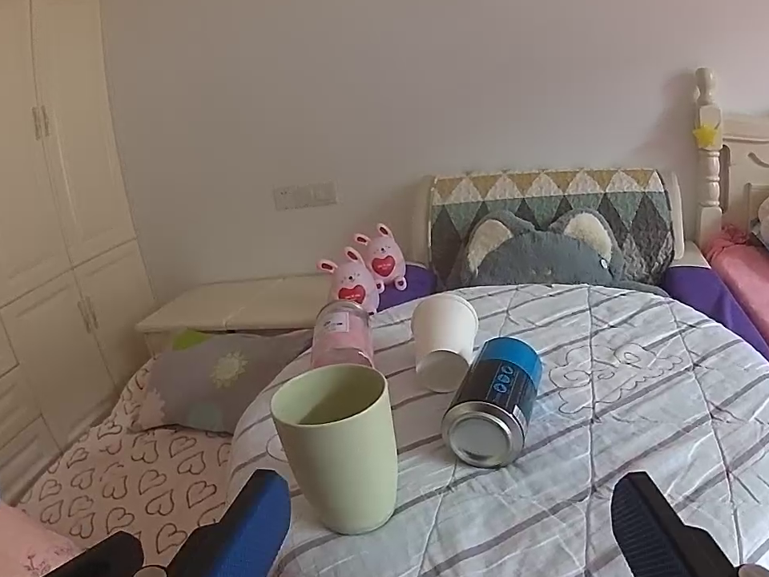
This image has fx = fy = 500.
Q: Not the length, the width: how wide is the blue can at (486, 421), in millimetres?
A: 60 millimetres
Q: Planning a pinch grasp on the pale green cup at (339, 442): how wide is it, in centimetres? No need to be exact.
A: 7 centimetres
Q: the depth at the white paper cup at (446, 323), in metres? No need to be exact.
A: 0.50 metres
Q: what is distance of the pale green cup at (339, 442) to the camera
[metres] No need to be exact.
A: 0.28 metres
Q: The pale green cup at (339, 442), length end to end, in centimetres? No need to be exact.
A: 12 centimetres
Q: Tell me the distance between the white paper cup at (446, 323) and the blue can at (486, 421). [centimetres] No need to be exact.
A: 16 centimetres
